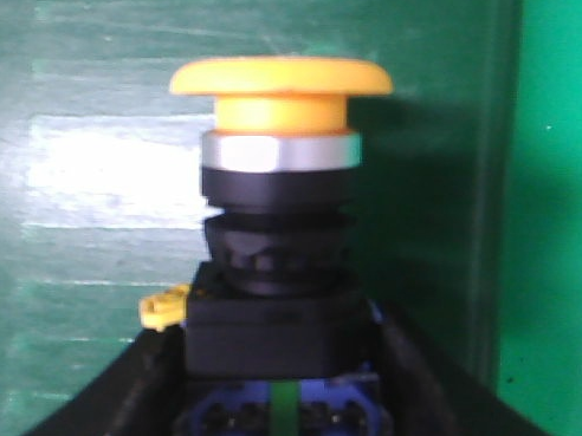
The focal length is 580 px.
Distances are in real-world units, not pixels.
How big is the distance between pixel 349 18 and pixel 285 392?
9.9 cm

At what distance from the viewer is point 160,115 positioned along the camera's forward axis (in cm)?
15.4

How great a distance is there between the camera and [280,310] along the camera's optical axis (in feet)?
0.293

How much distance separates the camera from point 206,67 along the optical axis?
0.087m

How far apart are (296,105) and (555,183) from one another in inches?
6.09

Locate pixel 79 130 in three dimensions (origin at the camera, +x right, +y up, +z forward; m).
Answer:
(-0.057, 0.024, 0.156)

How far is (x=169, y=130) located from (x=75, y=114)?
0.087 feet

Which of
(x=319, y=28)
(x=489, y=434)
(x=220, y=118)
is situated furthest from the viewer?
(x=319, y=28)

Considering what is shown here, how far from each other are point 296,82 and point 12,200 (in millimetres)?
108

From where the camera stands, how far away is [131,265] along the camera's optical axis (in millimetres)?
157

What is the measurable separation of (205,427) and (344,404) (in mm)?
21

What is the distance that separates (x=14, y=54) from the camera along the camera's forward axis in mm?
157

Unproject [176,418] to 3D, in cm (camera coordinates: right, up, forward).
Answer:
(-1.5, -2.6, 7.7)

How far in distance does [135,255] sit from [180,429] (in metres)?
0.088

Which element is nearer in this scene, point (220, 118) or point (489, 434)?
point (489, 434)

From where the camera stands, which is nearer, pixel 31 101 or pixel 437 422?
pixel 437 422

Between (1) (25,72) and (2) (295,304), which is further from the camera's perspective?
(1) (25,72)

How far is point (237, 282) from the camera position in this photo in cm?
9.3

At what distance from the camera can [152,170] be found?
0.508 feet

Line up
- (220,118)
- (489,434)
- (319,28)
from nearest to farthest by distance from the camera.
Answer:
(489,434)
(220,118)
(319,28)

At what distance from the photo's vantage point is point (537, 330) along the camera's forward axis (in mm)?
214

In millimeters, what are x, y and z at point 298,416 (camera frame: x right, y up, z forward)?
(1, -30, 90)

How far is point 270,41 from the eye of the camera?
150 millimetres
